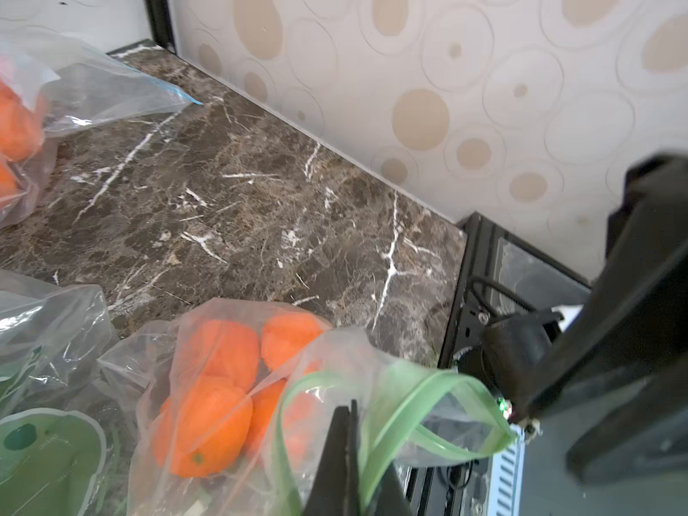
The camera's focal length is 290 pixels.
The surface at <333, 151> sits deeper in the scene than the surface at <218, 158>, by 8.4 centimetres.
The camera is separated from the counter near <234, 201> by 43.5 centimetres.
Relative to the camera, the surface at <401, 120> sits at a depth of 53.0 centimetres.
